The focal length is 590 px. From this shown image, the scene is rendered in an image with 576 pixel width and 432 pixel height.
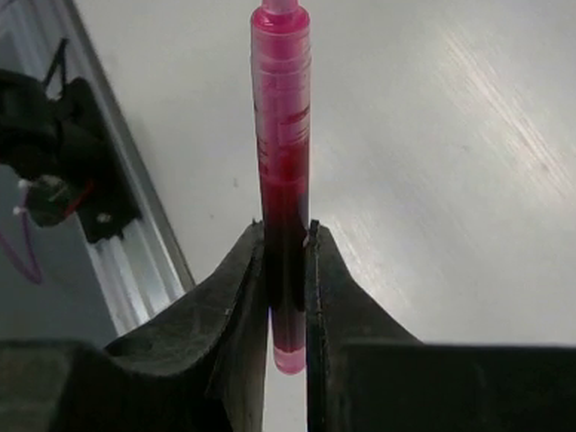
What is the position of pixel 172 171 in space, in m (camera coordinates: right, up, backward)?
(-0.120, 0.047, -0.615)

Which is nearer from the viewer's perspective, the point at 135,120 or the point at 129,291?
the point at 129,291

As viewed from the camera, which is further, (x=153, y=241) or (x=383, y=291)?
(x=153, y=241)

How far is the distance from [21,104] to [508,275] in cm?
45.4

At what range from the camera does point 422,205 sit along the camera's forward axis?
0.487 metres

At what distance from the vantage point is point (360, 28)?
0.540m

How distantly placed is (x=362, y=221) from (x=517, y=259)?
0.430 ft

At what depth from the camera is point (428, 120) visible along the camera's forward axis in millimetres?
496

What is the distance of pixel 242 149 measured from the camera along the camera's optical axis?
0.579 m

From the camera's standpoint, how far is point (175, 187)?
0.609 meters

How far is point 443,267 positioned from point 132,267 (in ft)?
1.044

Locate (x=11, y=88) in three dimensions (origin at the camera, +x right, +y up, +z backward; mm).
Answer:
(-258, 119, -541)

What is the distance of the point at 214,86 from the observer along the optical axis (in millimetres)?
607

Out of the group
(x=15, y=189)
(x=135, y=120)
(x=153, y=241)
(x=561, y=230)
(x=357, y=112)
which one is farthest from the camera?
(x=15, y=189)

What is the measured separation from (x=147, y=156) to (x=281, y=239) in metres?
0.531

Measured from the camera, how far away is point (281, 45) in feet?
0.301

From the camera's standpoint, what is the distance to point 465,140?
0.479 metres

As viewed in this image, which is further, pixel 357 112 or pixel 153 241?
pixel 153 241

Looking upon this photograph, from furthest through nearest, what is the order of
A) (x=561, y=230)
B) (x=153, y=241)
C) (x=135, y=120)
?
(x=135, y=120) > (x=153, y=241) > (x=561, y=230)

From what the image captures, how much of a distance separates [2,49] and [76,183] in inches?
10.96

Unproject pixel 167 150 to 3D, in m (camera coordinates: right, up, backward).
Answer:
(-0.129, 0.070, -0.623)

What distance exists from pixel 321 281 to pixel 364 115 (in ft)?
1.433

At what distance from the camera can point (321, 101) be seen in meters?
0.547
